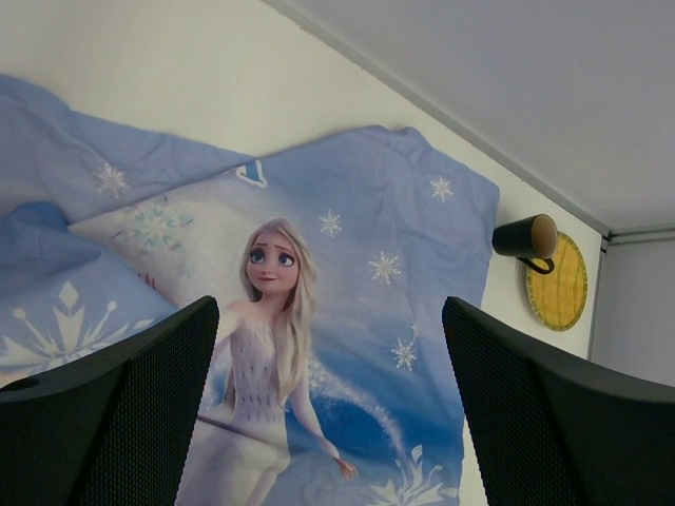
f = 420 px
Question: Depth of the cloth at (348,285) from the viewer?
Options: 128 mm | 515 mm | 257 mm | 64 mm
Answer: 515 mm

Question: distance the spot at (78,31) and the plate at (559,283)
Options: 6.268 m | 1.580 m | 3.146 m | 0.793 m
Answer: 0.793 m

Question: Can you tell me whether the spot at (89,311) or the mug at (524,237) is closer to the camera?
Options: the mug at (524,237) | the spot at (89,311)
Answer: the spot at (89,311)

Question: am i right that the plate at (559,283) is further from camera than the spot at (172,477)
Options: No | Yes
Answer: Yes

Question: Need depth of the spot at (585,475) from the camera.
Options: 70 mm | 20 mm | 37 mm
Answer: 70 mm

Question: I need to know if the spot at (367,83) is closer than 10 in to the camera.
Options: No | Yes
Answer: No

